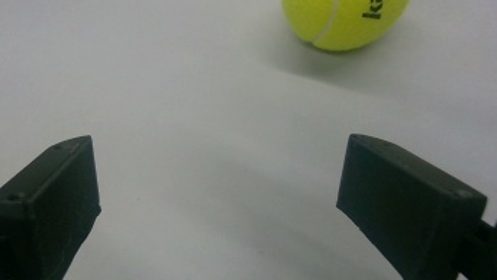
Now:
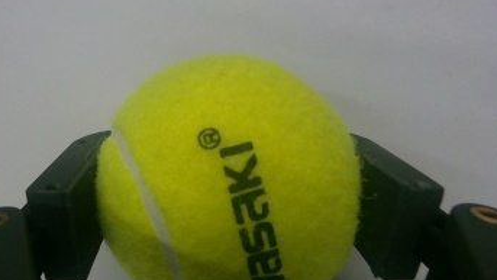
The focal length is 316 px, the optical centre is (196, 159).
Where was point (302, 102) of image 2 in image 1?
out of view
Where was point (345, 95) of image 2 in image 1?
out of view
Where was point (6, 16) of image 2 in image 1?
out of view
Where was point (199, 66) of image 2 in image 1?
out of view
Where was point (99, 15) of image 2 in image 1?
out of view
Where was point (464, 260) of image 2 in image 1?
on the gripper
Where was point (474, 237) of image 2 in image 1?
on the gripper
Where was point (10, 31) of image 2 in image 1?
out of view
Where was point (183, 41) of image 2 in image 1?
out of view
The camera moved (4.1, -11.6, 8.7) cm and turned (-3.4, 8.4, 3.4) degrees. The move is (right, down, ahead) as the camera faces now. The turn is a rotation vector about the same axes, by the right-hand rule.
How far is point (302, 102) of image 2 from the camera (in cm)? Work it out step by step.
Match in image 1: out of view, so can't triangulate
Depth by eye ≈ 5.6 cm
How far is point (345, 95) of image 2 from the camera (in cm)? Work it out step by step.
Match in image 1: out of view, so can't triangulate
Depth by eye ≈ 13.0 cm
